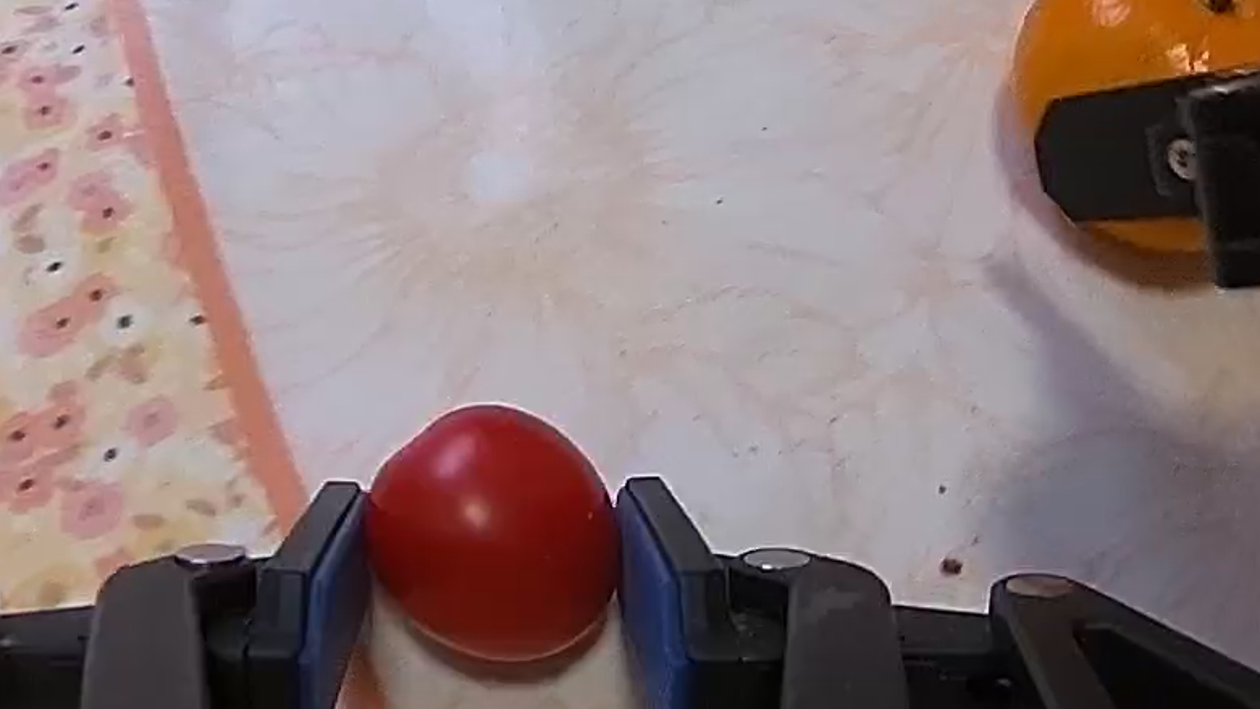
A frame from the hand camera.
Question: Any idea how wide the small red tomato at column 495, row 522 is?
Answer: 1.1 inches

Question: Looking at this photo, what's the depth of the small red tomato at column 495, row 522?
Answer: 5.4 inches

